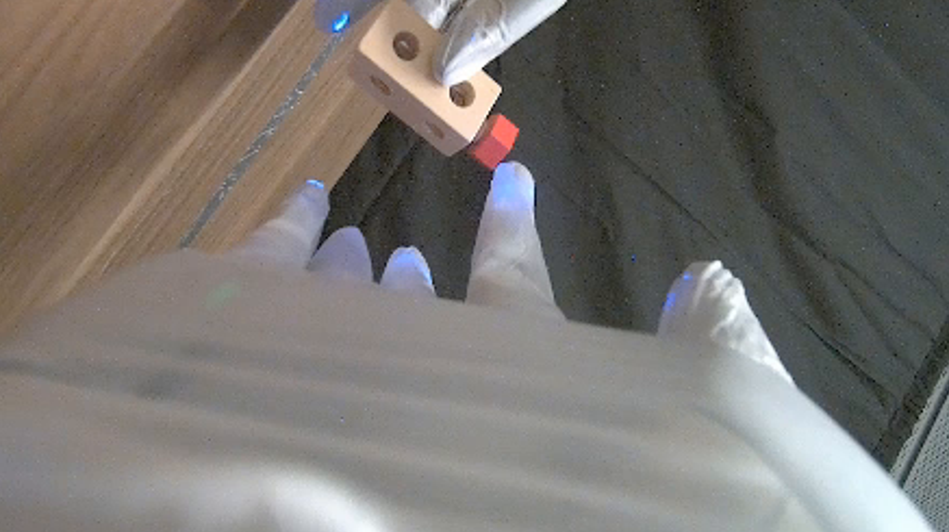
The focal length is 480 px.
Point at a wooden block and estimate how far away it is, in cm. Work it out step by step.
Pixel: (441, 109)
Edge pixels: (368, 33), (481, 124)
Span in pixels = √((481 - 368)² + (124 - 33)²) = 145 px
True span ≈ 5.8 cm
Distance from the camera = focal length × true span / span in pixels = 480 × 5.8 / 145 = 19.2 cm
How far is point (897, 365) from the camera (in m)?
0.678
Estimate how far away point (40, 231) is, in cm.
22.2
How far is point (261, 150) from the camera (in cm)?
37.2
